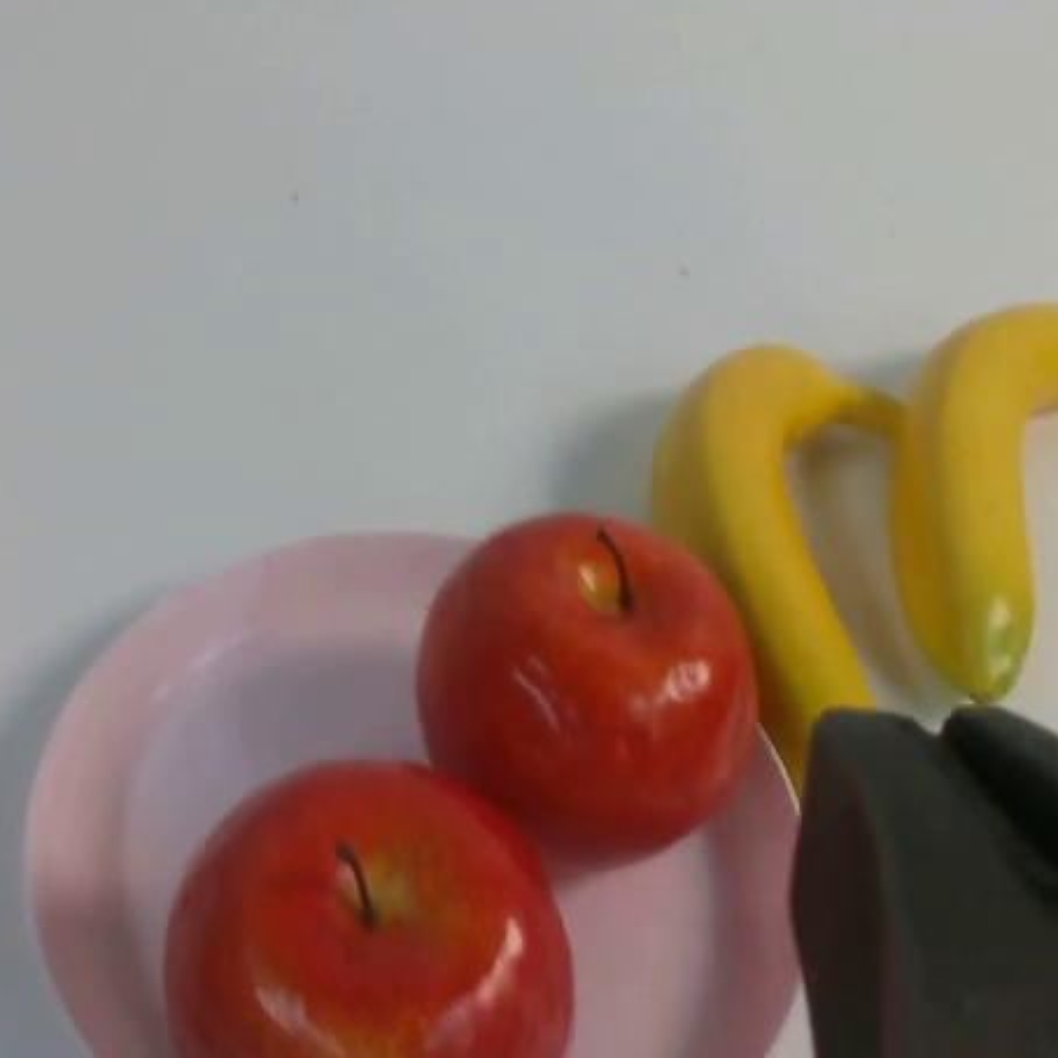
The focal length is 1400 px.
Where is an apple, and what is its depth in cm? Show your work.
Position in the image: (362, 912)
Opposite edges: (173, 908), (558, 908)
Span in pixels = 558 - 173 = 385 px
True span: about 7.2 cm
Distance from the camera = focal length * true span / span in pixels = 1400 * 7.2 / 385 = 26.2 cm
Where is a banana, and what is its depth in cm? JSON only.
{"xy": [1026, 360], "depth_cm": 43.6}
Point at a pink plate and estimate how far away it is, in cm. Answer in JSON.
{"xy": [276, 667], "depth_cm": 38.1}
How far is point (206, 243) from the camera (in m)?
0.529
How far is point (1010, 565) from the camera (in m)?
0.379
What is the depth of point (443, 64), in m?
0.636
